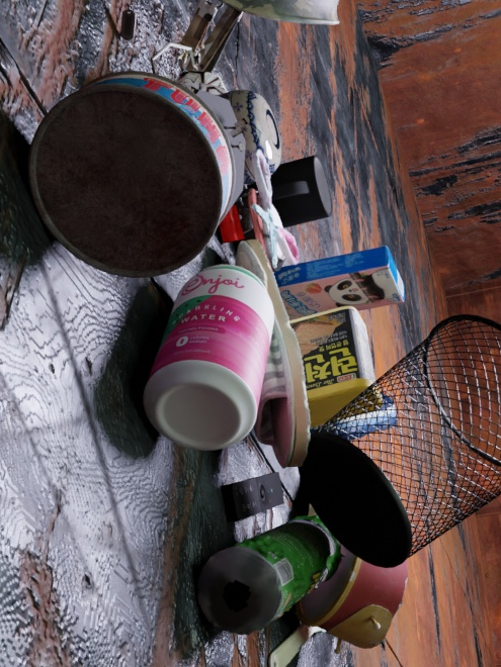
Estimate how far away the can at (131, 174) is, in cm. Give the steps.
Opposite edges: (131, 72), (131, 277)
Actual size across the line of sight ≈ 13.8 cm
Size in the image = 277 − 72 = 205 px
Focal length ≈ 930 px
Depth = focal length × actual size / size in the image = 930 × 13.8 / 205 = 62.6 cm
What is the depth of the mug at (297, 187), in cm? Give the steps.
Opposite edges: (292, 160), (307, 222)
Actual size across the line of sight ≈ 7.8 cm
Size in the image = √((307 − 292)² + (222 − 160)²) = 64 px
Depth = focal length × actual size / size in the image = 930 × 7.8 / 64 = 113.3 cm
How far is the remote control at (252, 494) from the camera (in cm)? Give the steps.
Opposite edges: (223, 504), (283, 488)
Actual size across the line of sight ≈ 6.1 cm
Size in the image = √((283 − 223)² + (504 − 488)²) = 62 px
Depth = focal length × actual size / size in the image = 930 × 6.1 / 62 = 91.5 cm
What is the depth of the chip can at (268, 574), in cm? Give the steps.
Opposite edges: (202, 613), (328, 530)
Actual size across the line of sight ≈ 13.6 cm
Size in the image = √((328 − 202)² + (613 − 530)²) = 151 px
Depth = focal length × actual size / size in the image = 930 × 13.6 / 151 = 83.8 cm
